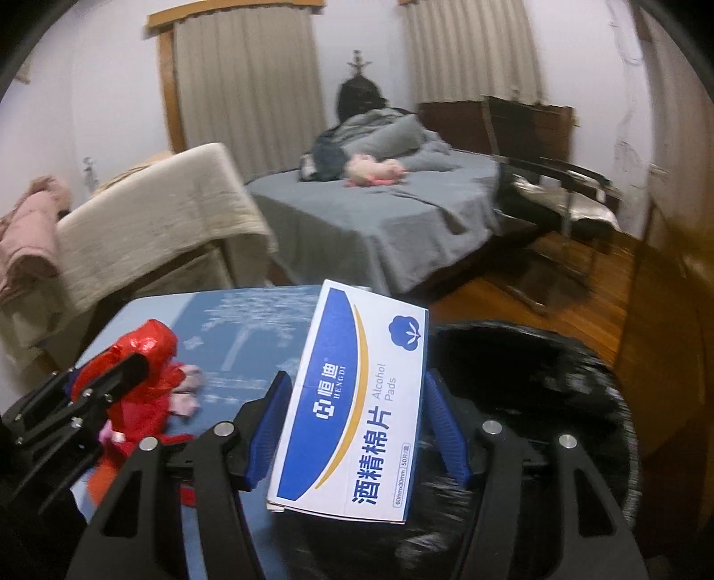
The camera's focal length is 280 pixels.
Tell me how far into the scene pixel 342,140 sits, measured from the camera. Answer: 1.59 meters
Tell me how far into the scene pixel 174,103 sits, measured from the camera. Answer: 1.56 meters
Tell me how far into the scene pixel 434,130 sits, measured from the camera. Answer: 2.48 meters
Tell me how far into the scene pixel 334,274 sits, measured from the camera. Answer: 1.07 meters
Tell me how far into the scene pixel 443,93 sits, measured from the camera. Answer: 2.12 meters
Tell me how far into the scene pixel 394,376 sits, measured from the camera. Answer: 0.12 meters
